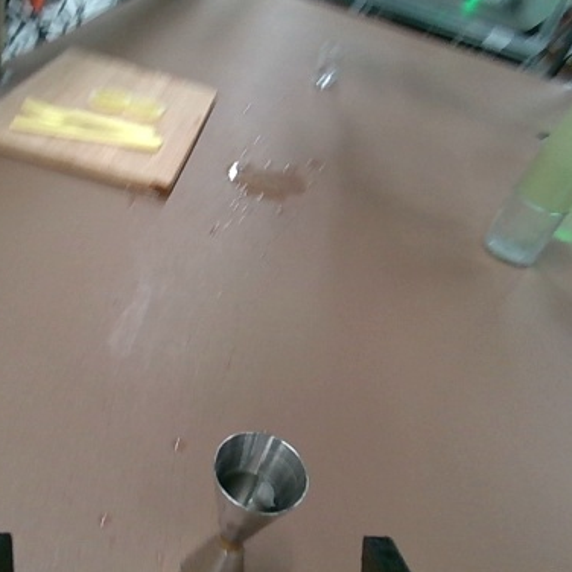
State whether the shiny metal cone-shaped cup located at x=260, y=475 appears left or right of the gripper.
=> right
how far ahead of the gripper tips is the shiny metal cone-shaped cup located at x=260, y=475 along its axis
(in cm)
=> 14.9 cm
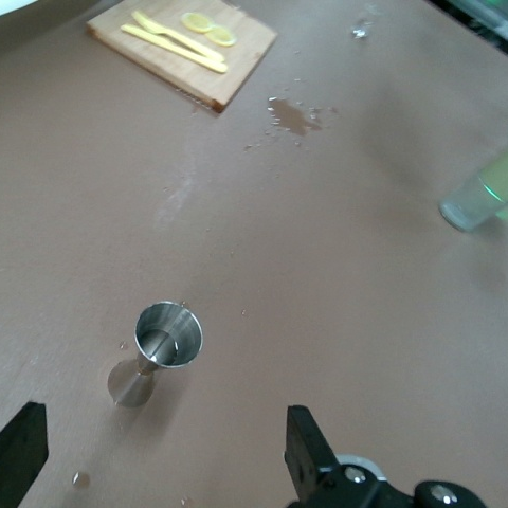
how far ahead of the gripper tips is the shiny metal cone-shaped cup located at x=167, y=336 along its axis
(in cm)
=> 14.1 cm
